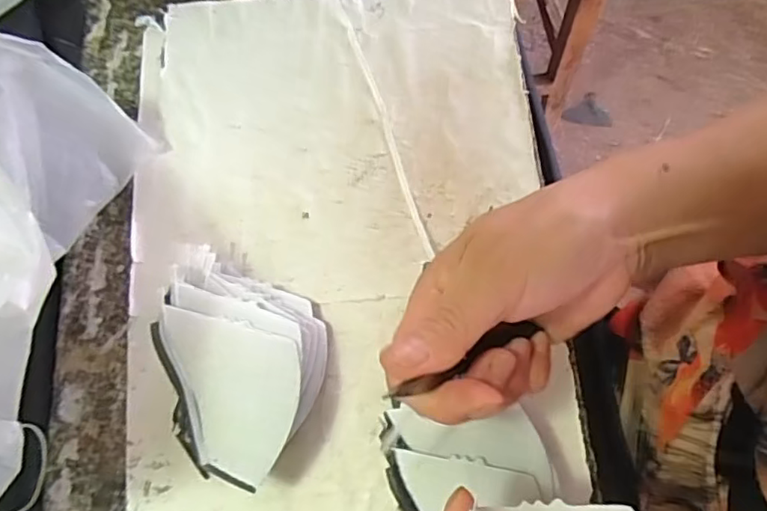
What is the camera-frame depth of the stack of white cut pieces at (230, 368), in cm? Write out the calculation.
Opposite edges: (296, 294), (201, 475)
Physical size across the view ~ 10.8 cm
Size in the image = sqrt((296 - 201)**2 + (475 - 294)**2) = 204 px
Focal length ~ 600 px
Depth = focal length * physical size / size in the image = 600 * 10.8 / 204 = 31.8 cm
